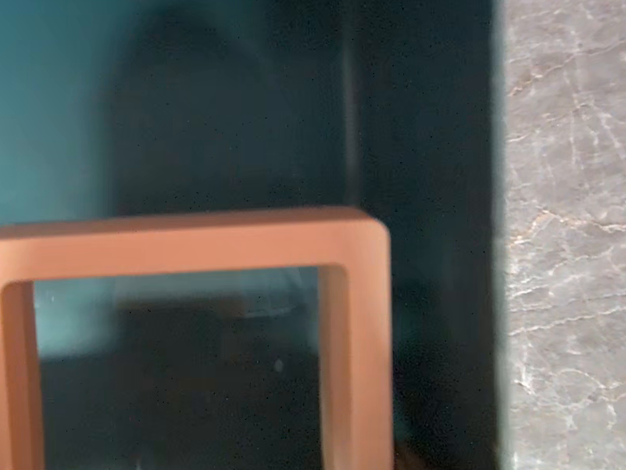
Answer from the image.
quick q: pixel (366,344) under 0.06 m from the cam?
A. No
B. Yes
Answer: A
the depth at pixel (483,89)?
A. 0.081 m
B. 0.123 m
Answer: A
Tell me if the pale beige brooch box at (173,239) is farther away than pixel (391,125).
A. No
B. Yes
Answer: A
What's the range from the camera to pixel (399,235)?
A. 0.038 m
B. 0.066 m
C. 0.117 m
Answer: C
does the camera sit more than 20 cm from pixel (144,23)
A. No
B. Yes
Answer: A
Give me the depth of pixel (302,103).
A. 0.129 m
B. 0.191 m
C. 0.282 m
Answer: A
